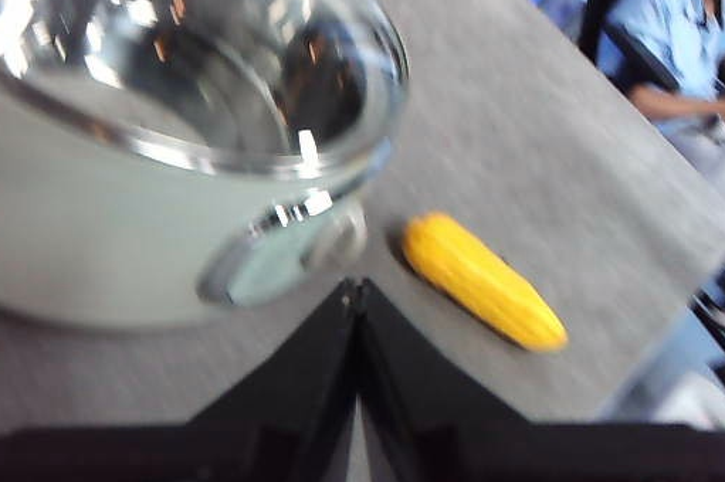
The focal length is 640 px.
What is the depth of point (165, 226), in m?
0.23
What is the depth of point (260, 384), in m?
0.09
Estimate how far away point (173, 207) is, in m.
0.23
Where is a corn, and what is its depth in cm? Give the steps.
Location: (444, 251)
Opposite edges: (408, 224), (560, 347)
Apparent size = √((560 - 408)² + (347 - 224)²) = 196 px
Real size ≈ 13.6 cm
Depth = focal length · real size / apparent size = 640 · 13.6 / 196 = 44.4 cm
